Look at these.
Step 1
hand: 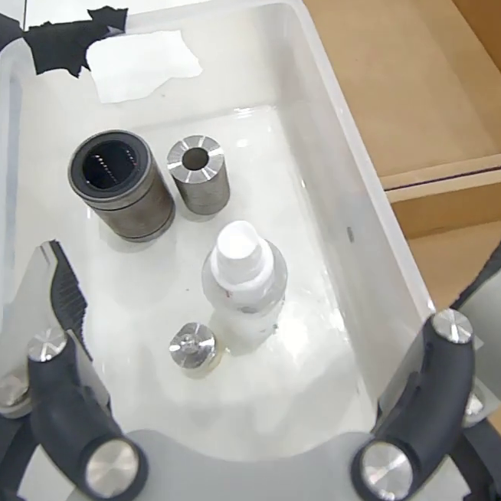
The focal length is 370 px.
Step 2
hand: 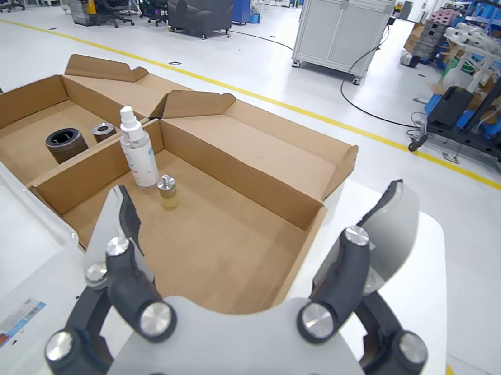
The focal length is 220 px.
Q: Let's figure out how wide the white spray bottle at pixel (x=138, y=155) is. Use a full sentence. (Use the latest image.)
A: The breadth of the white spray bottle at pixel (x=138, y=155) is about 4.1 cm.
